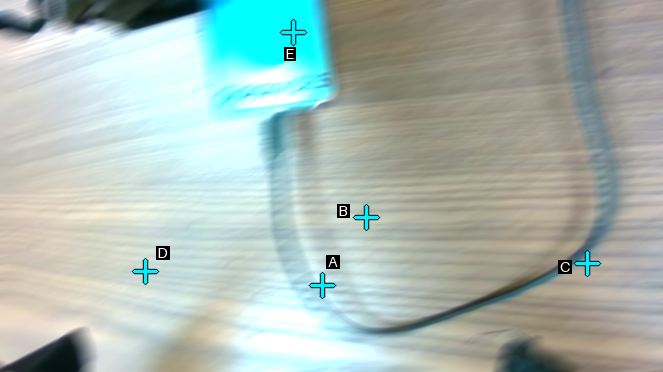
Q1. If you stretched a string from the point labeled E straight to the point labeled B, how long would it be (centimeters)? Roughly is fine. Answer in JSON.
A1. {"result_cm": 12}

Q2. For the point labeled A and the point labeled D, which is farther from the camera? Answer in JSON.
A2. {"result": "point labeled D"}

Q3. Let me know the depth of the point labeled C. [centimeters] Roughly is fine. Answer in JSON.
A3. {"result_cm": 24}

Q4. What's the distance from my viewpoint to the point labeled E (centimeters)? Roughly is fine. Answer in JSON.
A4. {"result_cm": 26}

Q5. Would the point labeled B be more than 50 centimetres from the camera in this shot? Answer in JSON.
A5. {"result": false}

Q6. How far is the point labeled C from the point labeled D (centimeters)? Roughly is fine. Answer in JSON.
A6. {"result_cm": 32}

